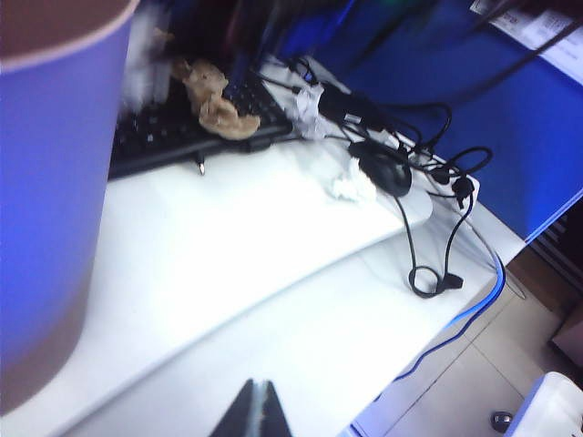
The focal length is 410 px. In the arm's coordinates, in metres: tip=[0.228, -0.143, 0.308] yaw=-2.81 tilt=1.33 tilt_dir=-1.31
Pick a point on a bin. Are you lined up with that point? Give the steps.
Bin: at (45, 182)
Spot straight below the gripper: below the image
Gap right in the image ≈ -0.078 m
Gap up in the image ≈ 0.070 m
Image right, in the arm's axes = (cos(yaw), sin(yaw)) = (cos(-2.81), sin(-2.81)) = (-0.946, -0.326)
Image up, in the arm's axes = (-sin(yaw), cos(yaw)) = (0.326, -0.946)
Move = gap right * image right + gap up * image up = -0.078 * (-0.946, -0.326) + 0.070 * (0.326, -0.946) = (0.097, -0.041) m
Goal = tip + move = (0.228, -0.143) + (0.097, -0.041) = (0.325, -0.184) m
Distance to move = sqrt(0.097^2 + (-0.041)^2) = 0.105 m
Lined up (within 0.02 m)? 0.105 >= 0.02, so no
